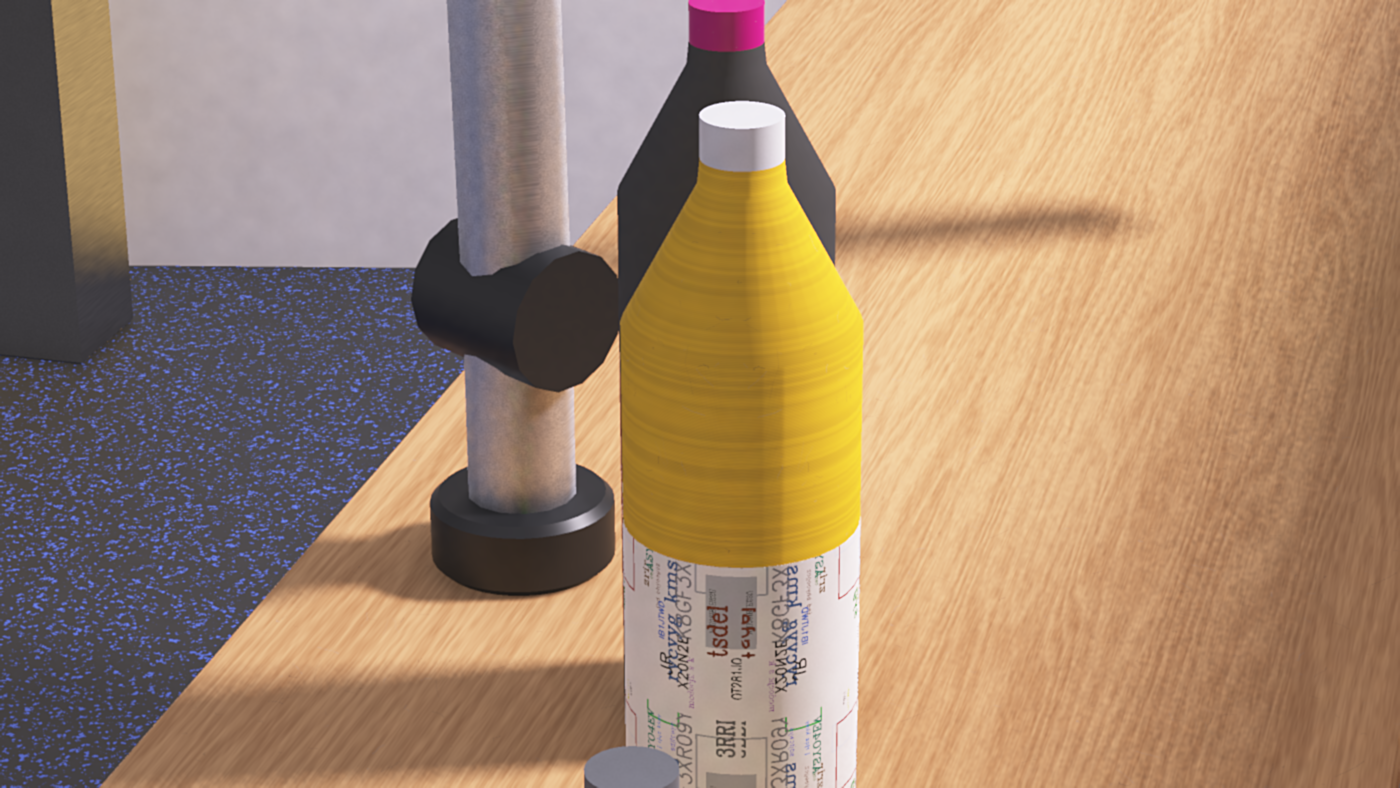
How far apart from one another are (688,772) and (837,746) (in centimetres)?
5.7

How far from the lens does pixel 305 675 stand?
4.681 feet

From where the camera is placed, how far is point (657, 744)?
3.989 feet

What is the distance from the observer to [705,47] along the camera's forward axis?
1275mm

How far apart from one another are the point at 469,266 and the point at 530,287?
0.123 feet

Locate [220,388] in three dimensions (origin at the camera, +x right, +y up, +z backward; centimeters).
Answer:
(-60.0, 0.7, -409.3)

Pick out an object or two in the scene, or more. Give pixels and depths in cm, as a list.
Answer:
- bottle (743, 480): 115.9 cm

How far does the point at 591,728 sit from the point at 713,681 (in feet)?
0.657

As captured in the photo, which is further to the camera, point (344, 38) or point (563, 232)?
point (344, 38)

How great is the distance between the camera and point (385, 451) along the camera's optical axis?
391.5 cm

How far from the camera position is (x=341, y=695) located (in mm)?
1410

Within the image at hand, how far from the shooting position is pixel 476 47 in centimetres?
140.9

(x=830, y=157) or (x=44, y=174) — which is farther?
(x=44, y=174)

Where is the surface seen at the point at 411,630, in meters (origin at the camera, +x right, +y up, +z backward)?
(-0.129, -0.106, -1.466)

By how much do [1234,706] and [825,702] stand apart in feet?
0.865

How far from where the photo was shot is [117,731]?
3286 mm

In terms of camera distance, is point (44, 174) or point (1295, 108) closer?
point (1295, 108)

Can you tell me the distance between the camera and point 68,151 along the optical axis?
13.325 ft
